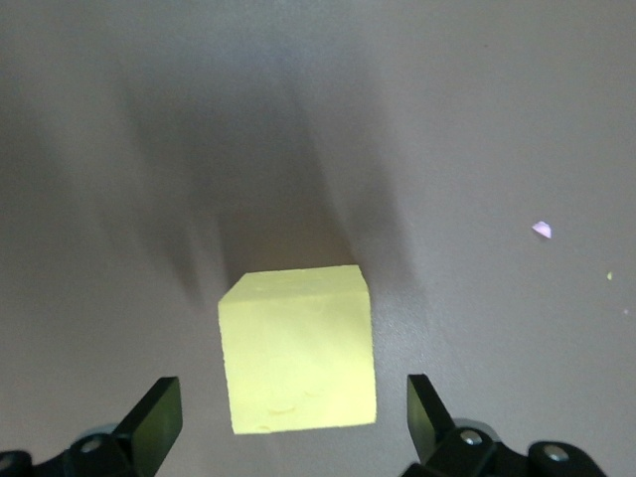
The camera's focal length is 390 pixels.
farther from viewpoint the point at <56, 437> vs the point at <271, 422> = point at <56, 437>
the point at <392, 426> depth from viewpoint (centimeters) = 22
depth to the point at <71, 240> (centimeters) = 21
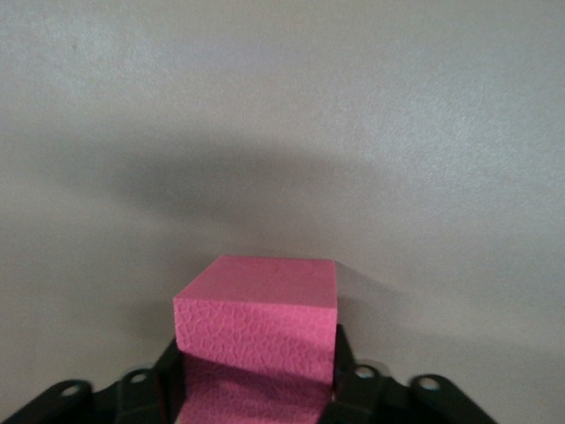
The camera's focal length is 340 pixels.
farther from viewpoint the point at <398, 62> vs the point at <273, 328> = point at <398, 62>
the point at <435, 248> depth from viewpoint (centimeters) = 17
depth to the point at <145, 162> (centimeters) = 17
